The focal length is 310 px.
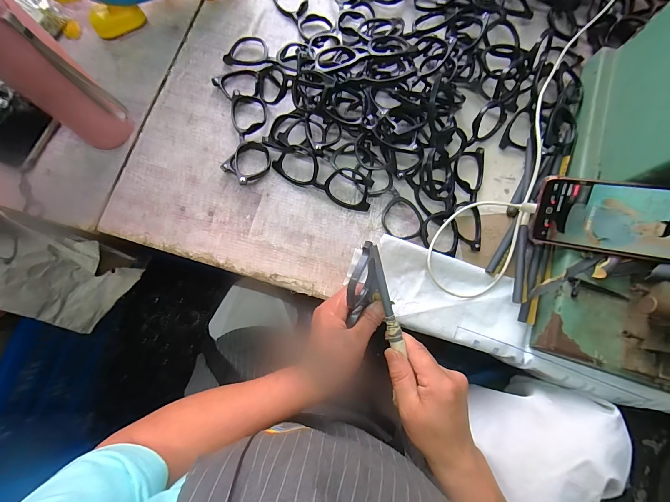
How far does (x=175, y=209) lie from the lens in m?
0.410

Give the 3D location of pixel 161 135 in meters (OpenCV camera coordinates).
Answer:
(-0.243, -0.162, 0.434)

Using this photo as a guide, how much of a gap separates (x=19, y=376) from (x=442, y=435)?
0.935 m

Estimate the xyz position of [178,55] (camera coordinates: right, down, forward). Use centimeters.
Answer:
(-23.1, -28.7, 45.7)

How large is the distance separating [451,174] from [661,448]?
1387mm

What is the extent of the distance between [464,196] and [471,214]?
2.5 centimetres

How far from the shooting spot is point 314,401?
0.960 feet

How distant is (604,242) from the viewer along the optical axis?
1.132 ft

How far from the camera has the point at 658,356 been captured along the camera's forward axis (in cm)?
32.1

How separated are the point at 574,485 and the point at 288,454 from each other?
32.2 cm

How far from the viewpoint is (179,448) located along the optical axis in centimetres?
26.7

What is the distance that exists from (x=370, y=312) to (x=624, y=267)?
0.968 ft

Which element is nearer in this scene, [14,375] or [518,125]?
[518,125]

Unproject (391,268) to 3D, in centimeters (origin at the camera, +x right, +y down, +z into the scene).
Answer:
(7.1, 2.2, 38.8)

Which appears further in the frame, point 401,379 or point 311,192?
point 311,192

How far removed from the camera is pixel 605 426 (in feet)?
1.112

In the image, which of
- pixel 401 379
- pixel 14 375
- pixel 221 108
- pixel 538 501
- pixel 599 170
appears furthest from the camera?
pixel 14 375

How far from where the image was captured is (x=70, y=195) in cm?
41.0

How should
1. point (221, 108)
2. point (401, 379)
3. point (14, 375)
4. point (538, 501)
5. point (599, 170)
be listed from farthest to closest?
point (14, 375)
point (221, 108)
point (599, 170)
point (538, 501)
point (401, 379)

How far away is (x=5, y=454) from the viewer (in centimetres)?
75.0

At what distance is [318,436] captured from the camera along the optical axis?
0.817 feet

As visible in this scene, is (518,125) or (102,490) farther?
(518,125)

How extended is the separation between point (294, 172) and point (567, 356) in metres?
0.396
